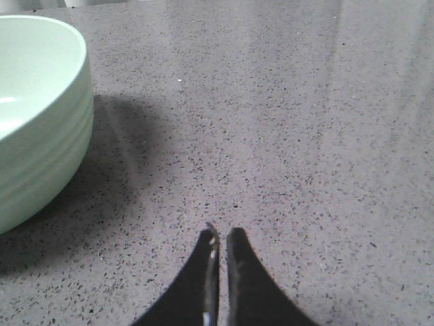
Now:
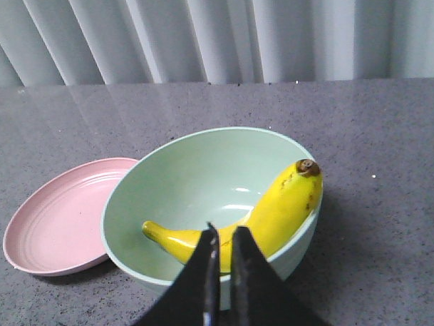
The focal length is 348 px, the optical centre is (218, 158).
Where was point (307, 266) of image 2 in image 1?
[101, 178]
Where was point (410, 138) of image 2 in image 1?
[215, 43]
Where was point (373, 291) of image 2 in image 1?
[173, 185]
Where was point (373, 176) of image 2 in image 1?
[179, 80]
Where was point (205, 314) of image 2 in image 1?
on the gripper
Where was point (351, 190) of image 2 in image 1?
[156, 95]
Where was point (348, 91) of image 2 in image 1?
[158, 9]
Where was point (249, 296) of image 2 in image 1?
on the gripper
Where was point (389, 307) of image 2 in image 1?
[189, 196]
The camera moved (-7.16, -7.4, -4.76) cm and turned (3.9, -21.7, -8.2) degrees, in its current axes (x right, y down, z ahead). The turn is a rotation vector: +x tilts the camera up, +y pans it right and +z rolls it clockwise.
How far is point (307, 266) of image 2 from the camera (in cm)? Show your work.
Match in image 1: (101, 178)
Lens distortion: small
With the camera's turn undone = (101, 178) rotated by (-3.9, 21.7, 8.2) degrees = (233, 194)
Shift in x = 233 − 307 = -74 px
Pixels from centre = 233 − 218 = 15 px
Depth = (focal length × move right − pixels from centre × move ahead) / shift = (348 × (-7.16) − 15 × (-4.76)) / (-74) = (-2491.68 − (-71.4)) / (-74) = -2420.28 / (-74) = 32.7 cm
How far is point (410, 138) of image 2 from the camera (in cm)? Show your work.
Match in image 1: (215, 43)
Lens distortion: small
With the camera's turn undone = (215, 43) rotated by (-3.9, 21.7, 8.2) degrees = (368, 71)
Shift in y = 71 − 138 = -67 px
Pixels from centre = 71 − 158 = -87 px
Depth = (focal length × move down − pixels from centre × move ahead) / shift = (348 × (-7.4) − (-87) × (-4.76)) / (-67) = (-2575.2 − 414.12) / (-67) = -2989.32 / (-67) = 44.6 cm
